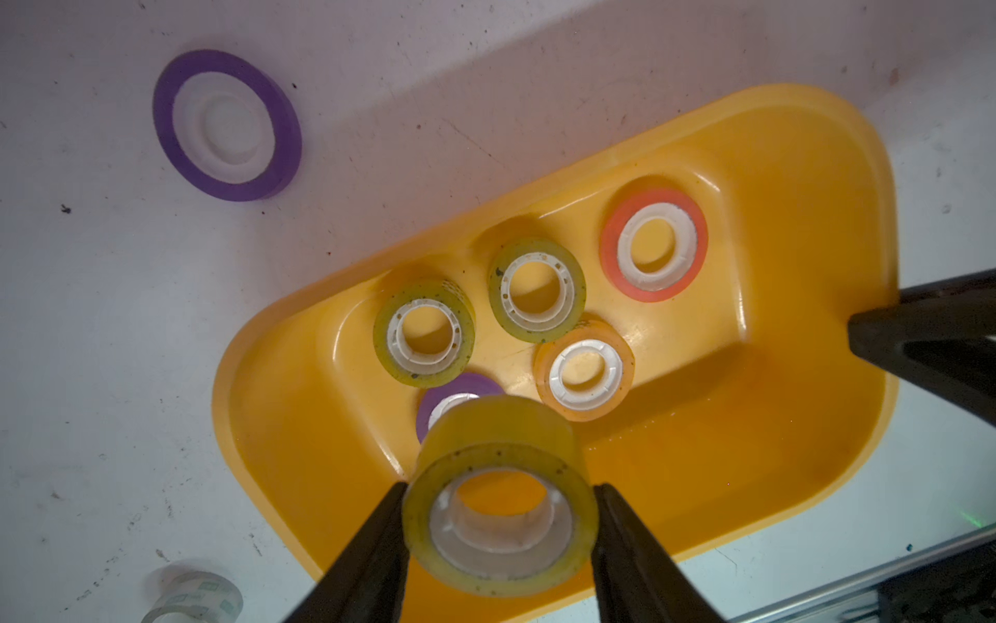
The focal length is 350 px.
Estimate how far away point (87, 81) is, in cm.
14.2
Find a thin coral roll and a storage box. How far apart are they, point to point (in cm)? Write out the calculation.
Thin coral roll: pixel (609, 248), depth ≈ 17.0 cm
Storage box: pixel (700, 431), depth ≈ 18.9 cm
Offset in the image plane ≈ 10.6 cm
Depth offset = 18.9 − 17.0 = 1.9 cm
Total distance = √(offset in the image plane² + depth offset²) = √(10.6² + 1.9²) = 10.8 cm
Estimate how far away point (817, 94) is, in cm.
10.5
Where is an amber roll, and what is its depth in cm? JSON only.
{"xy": [593, 330], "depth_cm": 17.9}
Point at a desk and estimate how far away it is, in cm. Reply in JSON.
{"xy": [108, 324], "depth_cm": 17.1}
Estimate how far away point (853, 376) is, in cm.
14.8
